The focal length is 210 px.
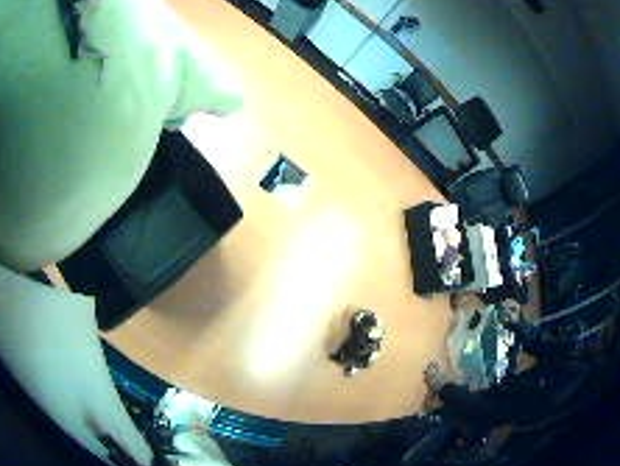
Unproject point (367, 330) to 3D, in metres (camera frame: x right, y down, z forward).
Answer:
(0.151, 0.283, 0.593)

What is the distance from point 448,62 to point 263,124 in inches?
97.87

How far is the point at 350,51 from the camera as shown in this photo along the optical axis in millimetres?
1914

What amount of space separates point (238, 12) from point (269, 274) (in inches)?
52.30

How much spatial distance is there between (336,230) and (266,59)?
0.83m

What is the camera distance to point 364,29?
1599 millimetres

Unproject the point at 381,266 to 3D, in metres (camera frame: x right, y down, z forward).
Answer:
(0.267, 0.140, 0.824)

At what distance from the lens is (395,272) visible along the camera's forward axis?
856mm

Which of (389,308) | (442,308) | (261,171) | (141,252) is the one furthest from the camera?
(442,308)

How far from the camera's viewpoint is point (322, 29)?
1768mm

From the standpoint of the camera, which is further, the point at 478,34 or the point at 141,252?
the point at 478,34

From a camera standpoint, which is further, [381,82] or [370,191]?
[381,82]

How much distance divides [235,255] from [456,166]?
1.40 metres

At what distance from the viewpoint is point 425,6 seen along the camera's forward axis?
1.12m

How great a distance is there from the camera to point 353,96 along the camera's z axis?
2.22 metres

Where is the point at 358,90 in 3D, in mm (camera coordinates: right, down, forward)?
(681, -1855, 2326)

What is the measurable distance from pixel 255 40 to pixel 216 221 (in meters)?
0.94

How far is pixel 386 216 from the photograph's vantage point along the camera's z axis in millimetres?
906

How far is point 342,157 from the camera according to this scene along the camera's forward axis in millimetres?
844

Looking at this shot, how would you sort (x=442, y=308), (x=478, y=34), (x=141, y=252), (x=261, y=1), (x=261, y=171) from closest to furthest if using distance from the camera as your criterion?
(x=141, y=252) < (x=261, y=171) < (x=442, y=308) < (x=478, y=34) < (x=261, y=1)

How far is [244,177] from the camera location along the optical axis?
2.021ft

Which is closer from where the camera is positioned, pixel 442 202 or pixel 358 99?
pixel 442 202

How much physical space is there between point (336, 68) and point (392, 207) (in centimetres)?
236.8
